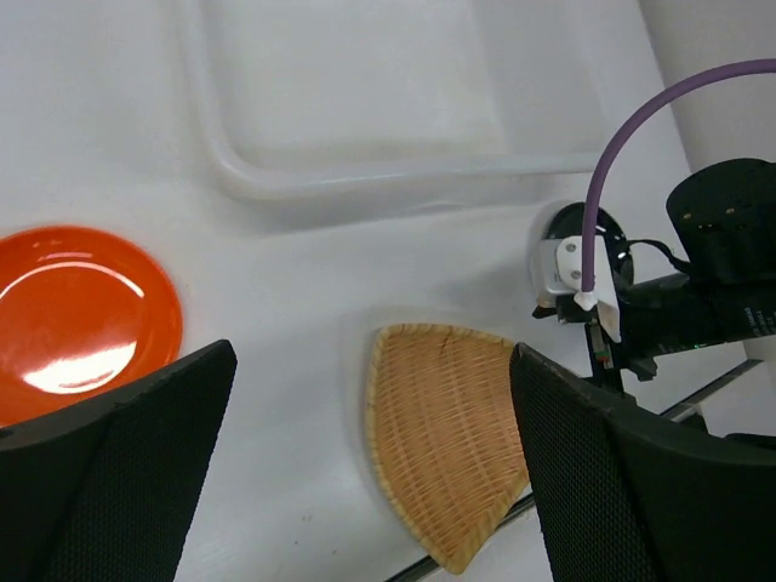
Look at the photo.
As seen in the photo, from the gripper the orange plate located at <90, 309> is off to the left.
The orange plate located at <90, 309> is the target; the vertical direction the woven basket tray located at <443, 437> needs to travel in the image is up.
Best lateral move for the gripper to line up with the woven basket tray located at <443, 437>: right.
